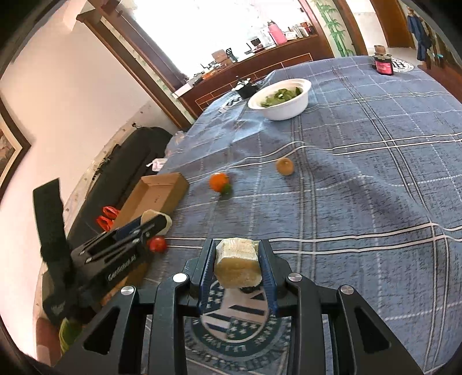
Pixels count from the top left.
Ignore everything else; how wide is the orange fruit at 219,181? Use inches.
Answer:
1.4 inches
Give me the range from the camera to the brown fruit at 284,166. Use inches.
Answer:
9.7 inches
Estimate how far from the lens the tan cut chunk is. Use inches.
Answer:
4.1 inches
